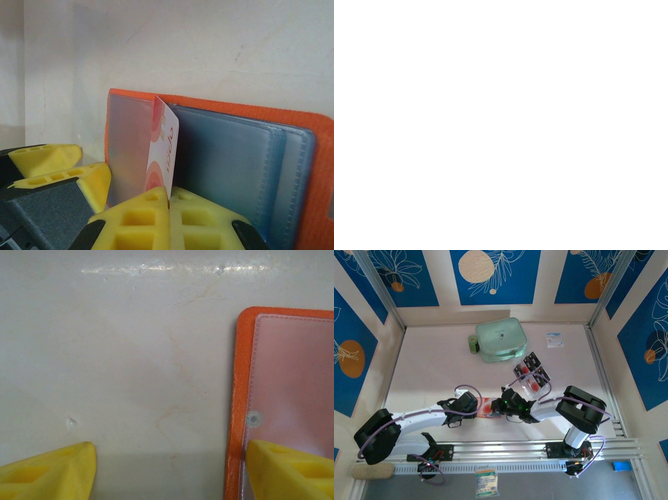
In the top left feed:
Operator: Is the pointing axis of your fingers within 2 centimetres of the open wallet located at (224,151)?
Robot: No.
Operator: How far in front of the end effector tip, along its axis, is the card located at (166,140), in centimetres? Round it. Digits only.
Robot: 1
